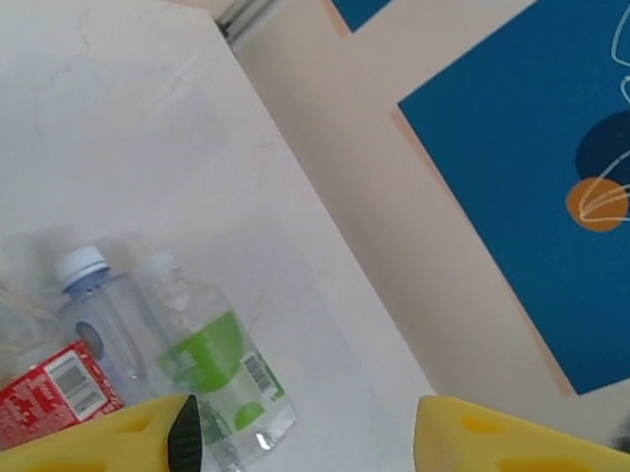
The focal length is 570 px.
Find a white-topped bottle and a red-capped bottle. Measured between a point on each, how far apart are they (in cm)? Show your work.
White-topped bottle: pixel (213, 359), depth ≈ 38.6 cm
Red-capped bottle: pixel (33, 383), depth ≈ 28.3 cm
Difference across the image ≈ 7.7 cm
Depth difference = 38.6 - 28.3 = 10.3 cm
Distance = √(difference across the image² + depth difference²) = √(7.7² + 10.3²) = 12.9 cm
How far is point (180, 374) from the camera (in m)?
0.39
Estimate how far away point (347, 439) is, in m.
0.52
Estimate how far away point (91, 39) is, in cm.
54.7
